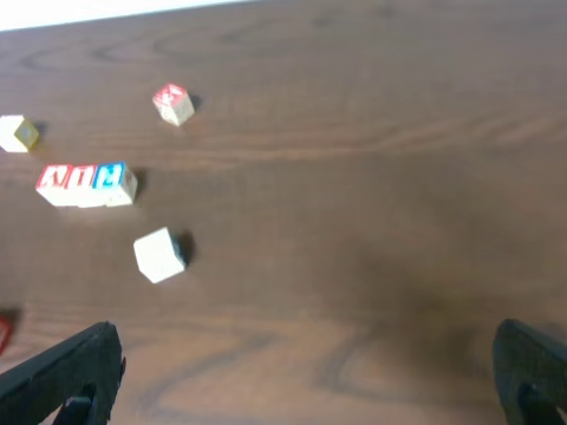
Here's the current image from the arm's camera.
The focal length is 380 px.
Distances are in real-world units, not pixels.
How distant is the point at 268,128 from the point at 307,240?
distance from the point at 307,240 to the point at 268,128 is roughly 0.153 meters

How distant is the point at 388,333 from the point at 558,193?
distance from the point at 558,193 to the point at 388,333 is roughly 0.208 meters

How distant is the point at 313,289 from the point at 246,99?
distance from the point at 246,99 to the point at 313,289 is roughly 0.258 meters

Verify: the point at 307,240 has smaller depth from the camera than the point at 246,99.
Yes

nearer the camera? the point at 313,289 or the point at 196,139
Between the point at 196,139 and the point at 313,289, the nearer to the camera turns out to be the point at 313,289.

